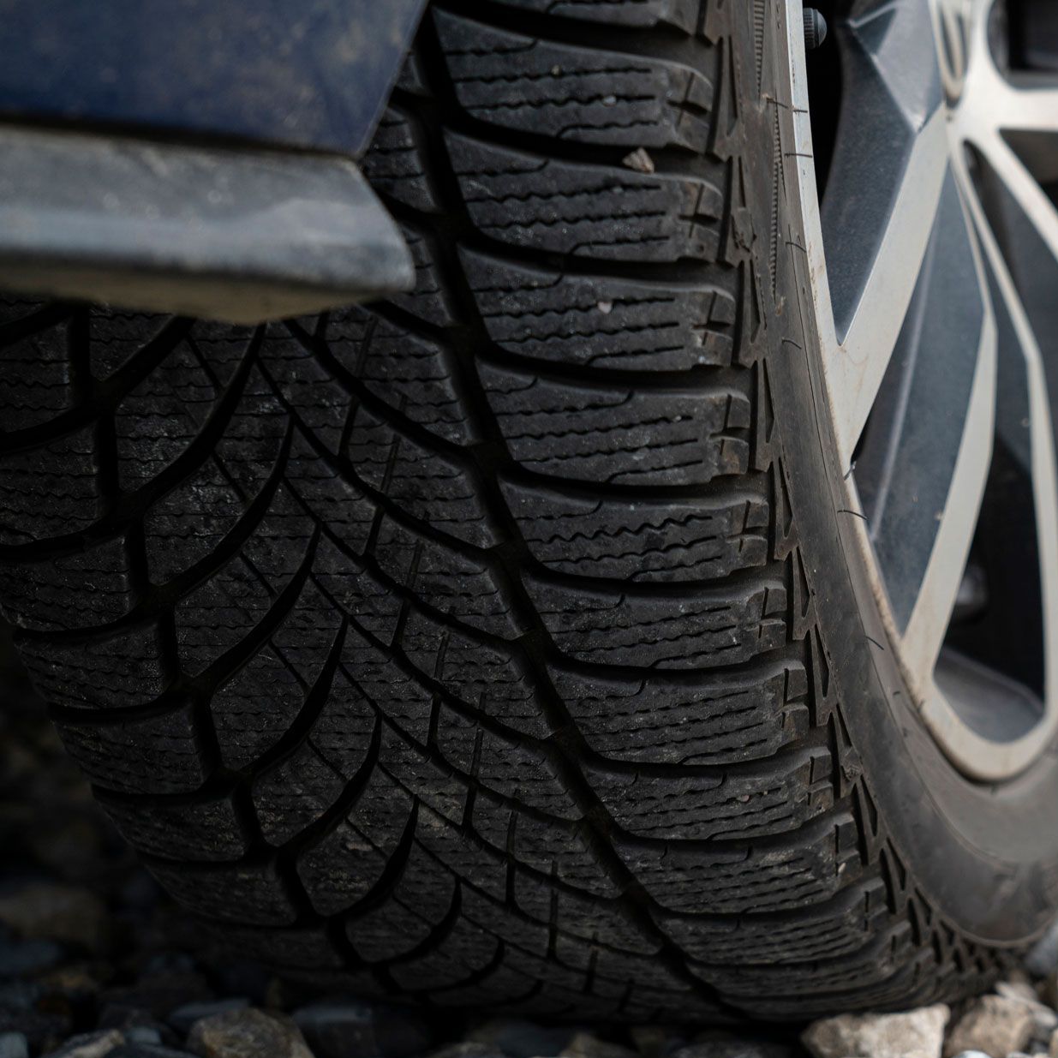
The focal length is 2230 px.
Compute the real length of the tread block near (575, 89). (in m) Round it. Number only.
0.05
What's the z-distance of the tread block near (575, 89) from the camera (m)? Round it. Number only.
0.42
